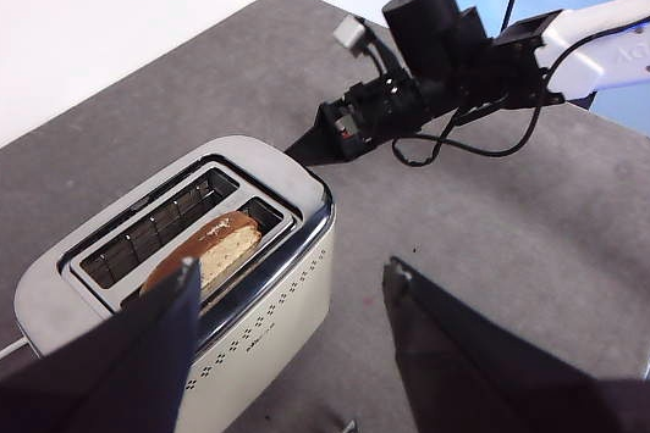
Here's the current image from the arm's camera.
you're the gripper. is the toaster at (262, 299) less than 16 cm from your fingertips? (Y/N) N
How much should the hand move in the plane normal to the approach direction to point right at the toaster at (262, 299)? left 2.4 cm, then down 17.1 cm
